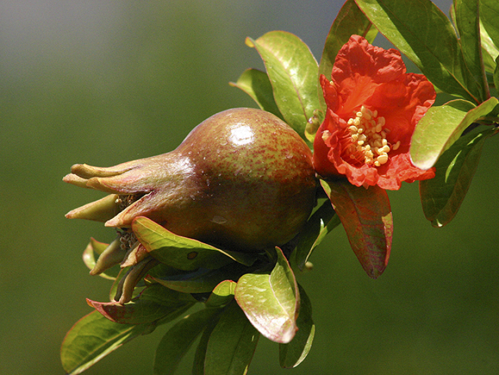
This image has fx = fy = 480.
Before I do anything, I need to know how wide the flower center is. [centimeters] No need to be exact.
1 cm
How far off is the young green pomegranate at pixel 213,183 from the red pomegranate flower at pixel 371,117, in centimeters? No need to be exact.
4 cm
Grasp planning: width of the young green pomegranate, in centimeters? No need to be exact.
3 cm
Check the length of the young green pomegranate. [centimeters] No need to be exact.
6 cm
